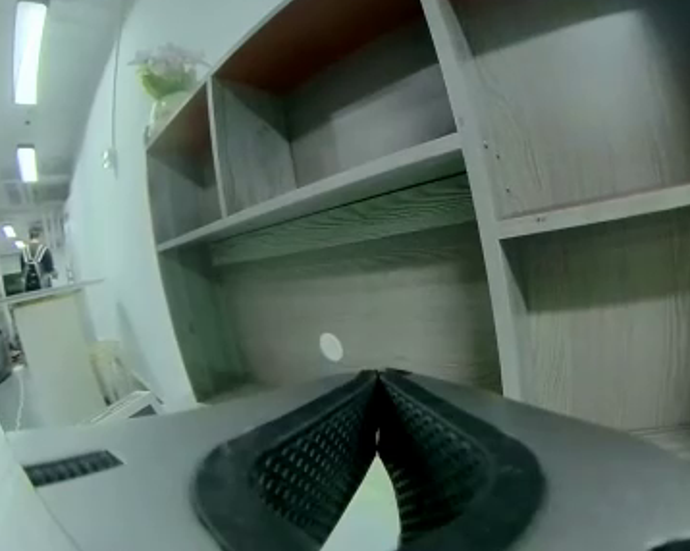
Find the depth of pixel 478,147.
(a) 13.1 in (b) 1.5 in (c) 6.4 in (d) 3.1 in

(c) 6.4 in

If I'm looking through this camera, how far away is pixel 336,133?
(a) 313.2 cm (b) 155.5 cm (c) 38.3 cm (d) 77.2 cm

(c) 38.3 cm

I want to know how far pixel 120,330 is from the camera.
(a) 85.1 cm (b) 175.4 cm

(b) 175.4 cm

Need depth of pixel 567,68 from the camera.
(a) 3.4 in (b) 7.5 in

(b) 7.5 in

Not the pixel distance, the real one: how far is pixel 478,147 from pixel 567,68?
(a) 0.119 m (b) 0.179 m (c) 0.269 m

(b) 0.179 m

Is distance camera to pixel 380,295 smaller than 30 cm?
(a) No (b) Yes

(a) No

